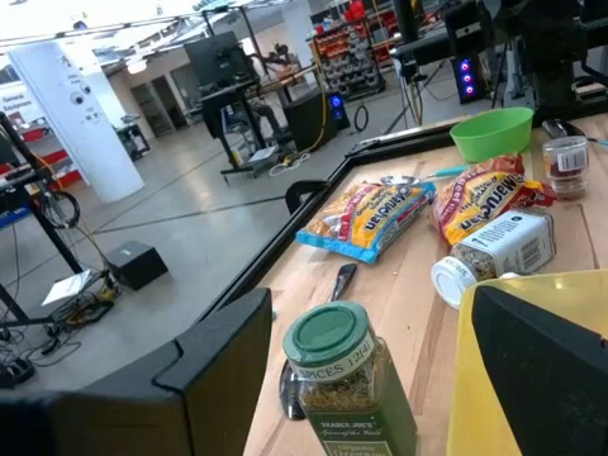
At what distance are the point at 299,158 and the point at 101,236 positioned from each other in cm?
236.9

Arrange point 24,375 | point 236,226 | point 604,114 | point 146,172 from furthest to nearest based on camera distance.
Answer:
point 146,172
point 236,226
point 24,375
point 604,114

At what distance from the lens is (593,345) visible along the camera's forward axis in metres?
0.068

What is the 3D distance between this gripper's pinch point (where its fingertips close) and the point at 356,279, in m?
0.335

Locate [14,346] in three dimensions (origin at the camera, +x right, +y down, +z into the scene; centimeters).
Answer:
(-198.8, 81.7, 295.3)

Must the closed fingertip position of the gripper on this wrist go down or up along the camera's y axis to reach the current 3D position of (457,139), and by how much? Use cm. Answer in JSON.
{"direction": "up", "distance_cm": 15.0}

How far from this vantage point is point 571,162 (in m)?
0.395

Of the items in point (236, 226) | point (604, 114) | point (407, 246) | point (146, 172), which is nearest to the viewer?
point (407, 246)

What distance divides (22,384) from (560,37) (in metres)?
3.048

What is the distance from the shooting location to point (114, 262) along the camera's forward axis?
3208 millimetres

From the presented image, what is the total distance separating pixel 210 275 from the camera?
288.1 cm

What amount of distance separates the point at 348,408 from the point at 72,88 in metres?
5.727

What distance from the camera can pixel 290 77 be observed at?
15.706 feet

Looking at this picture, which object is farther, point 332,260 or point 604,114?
point 604,114

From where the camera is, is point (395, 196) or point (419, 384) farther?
point (395, 196)

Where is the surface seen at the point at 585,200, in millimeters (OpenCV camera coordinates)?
(292, -28, 401)

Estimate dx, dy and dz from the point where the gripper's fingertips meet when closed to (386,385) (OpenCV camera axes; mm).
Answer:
(24, 61, 98)

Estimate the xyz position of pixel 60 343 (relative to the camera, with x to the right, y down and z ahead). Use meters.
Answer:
(-1.604, 0.766, 2.809)

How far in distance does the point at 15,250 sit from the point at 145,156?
2399 mm

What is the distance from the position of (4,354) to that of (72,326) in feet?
1.306

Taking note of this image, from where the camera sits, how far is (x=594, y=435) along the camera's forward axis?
0.196ft

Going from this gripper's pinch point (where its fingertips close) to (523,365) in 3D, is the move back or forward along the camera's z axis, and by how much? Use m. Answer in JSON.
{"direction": "back", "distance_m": 0.030}

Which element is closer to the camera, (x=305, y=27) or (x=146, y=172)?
(x=305, y=27)

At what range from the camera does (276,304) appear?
0.449 meters

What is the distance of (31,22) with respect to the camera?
15.904 feet

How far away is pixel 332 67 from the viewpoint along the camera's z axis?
201.79 inches

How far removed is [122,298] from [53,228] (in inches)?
28.75
